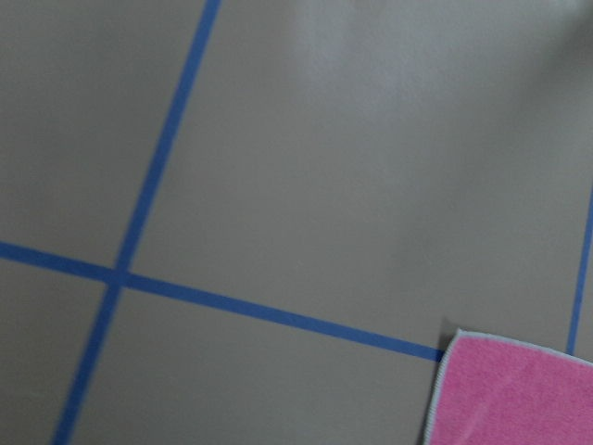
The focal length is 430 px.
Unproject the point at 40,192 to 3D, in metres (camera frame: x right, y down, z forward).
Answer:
(-0.158, -0.020, 0.266)

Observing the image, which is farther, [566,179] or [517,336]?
[566,179]

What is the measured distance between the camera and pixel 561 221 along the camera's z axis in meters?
0.403

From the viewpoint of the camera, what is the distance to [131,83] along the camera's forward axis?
0.938ft

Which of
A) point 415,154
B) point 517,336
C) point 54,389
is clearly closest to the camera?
point 54,389

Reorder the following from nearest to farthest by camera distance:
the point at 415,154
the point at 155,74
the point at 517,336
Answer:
the point at 155,74 → the point at 415,154 → the point at 517,336

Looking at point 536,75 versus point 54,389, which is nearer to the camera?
point 54,389

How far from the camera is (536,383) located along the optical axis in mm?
381

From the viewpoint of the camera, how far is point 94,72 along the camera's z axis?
0.280 meters

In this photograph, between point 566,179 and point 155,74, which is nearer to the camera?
point 155,74

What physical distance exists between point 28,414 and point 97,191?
0.143 m

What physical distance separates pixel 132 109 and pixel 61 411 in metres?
0.197

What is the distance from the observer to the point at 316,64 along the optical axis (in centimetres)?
33.3

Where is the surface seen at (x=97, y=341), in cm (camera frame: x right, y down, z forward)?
(-12.7, 7.5, 27.5)

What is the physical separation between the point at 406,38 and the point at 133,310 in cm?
30.1

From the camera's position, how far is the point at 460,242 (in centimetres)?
36.6

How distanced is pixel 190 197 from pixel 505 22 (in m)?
0.328

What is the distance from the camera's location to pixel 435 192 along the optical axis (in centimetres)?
36.1

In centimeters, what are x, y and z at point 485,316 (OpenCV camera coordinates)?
(16.3, 8.0, 37.1)

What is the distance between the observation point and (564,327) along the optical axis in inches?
15.67

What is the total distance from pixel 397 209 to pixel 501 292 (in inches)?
4.93

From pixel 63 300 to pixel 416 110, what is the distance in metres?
0.299

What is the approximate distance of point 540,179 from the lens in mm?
398
